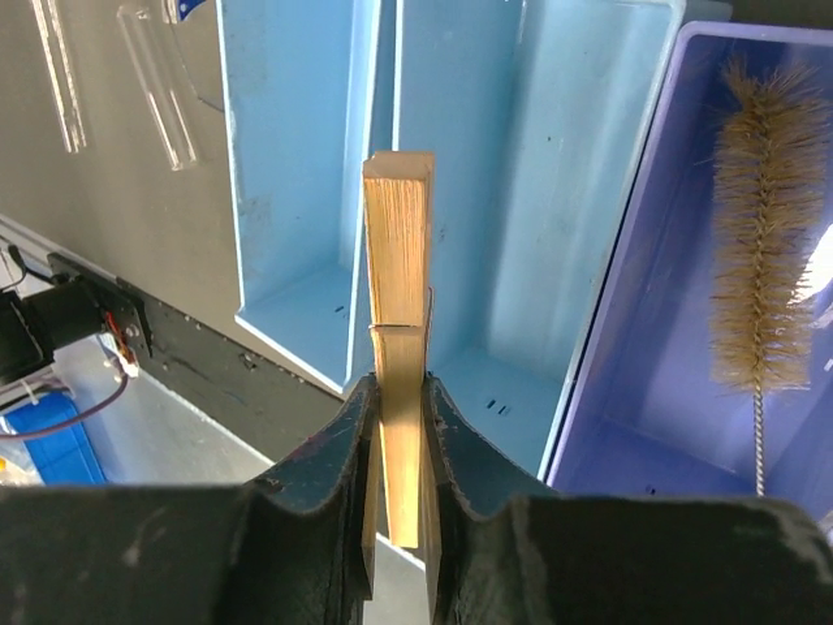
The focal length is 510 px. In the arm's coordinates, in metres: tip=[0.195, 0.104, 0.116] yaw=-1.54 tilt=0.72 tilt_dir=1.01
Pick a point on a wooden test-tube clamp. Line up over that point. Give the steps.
Wooden test-tube clamp: pixel (397, 176)
Spot straight below the gripper: (545, 272)
Gap right in the picture ≈ 0.013 m, after correcting for the viewing angle (in raw pixels, the point is left of the landing spot)
Gap up in the picture ≈ 0.067 m
Picture right, in the arm's axes = (cos(yaw), sin(yaw)) = (cos(-1.54), sin(-1.54)) = (0.031, -1.000)
Picture up, in the arm's axes = (-sin(yaw), cos(yaw)) = (1.000, 0.031)
Move = gap right * picture right + gap up * picture up = 0.013 * (0.031, -1.000) + 0.067 * (1.000, 0.031) = (0.067, -0.011) m
Goal = tip + move = (0.195, 0.104) + (0.067, -0.011) = (0.262, 0.093) m
Distance to move = sqrt(0.067^2 + (-0.011)^2) = 0.068 m
Lined up already (within 0.02 m)? 0.068 >= 0.02, so no
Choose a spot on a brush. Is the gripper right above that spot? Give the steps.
Brush: pixel (771, 155)
Spot straight below the gripper: (545, 272)
Gap right in the picture ≈ 0.069 m
Gap up in the picture ≈ 0.064 m
Picture right, in the arm's axes = (cos(yaw), sin(yaw)) = (cos(-1.54), sin(-1.54)) = (0.031, -1.000)
Picture up, in the arm's axes = (-sin(yaw), cos(yaw)) = (1.000, 0.031)
Move = gap right * picture right + gap up * picture up = 0.069 * (0.031, -1.000) + 0.064 * (1.000, 0.031) = (0.066, -0.067) m
Goal = tip + move = (0.195, 0.104) + (0.066, -0.067) = (0.261, 0.037) m
Distance to move = sqrt(0.066^2 + (-0.067)^2) = 0.094 m
Lined up (within 0.02 m)? 0.094 >= 0.02, so no
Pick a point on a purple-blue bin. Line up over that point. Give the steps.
Purple-blue bin: pixel (648, 429)
Spot straight below the gripper: (545, 272)
Gap right in the picture ≈ 0.057 m
Gap up in the picture ≈ -0.062 m
Picture right, in the arm's axes = (cos(yaw), sin(yaw)) = (cos(-1.54), sin(-1.54)) = (0.031, -1.000)
Picture up, in the arm's axes = (-sin(yaw), cos(yaw)) = (1.000, 0.031)
Move = gap right * picture right + gap up * picture up = 0.057 * (0.031, -1.000) + (-0.062) * (1.000, 0.031) = (-0.060, -0.059) m
Goal = tip + move = (0.195, 0.104) + (-0.060, -0.059) = (0.135, 0.045) m
Distance to move = sqrt((-0.060)^2 + (-0.059)^2) = 0.084 m
Lined up already (within 0.02 m)? 0.084 >= 0.02, so no
